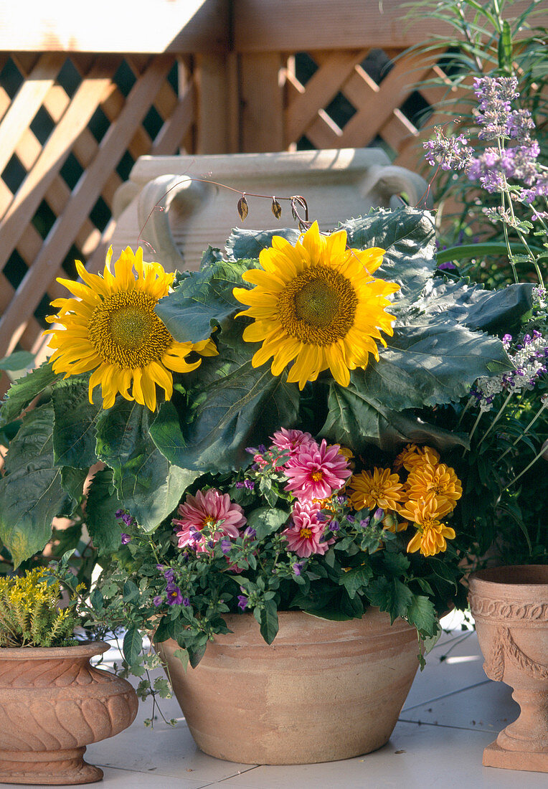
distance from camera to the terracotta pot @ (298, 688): 190 cm
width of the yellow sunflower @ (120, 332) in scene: 22 cm
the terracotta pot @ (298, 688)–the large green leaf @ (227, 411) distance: 39 cm
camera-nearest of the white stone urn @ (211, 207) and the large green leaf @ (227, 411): the large green leaf
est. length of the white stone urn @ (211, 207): 53 cm
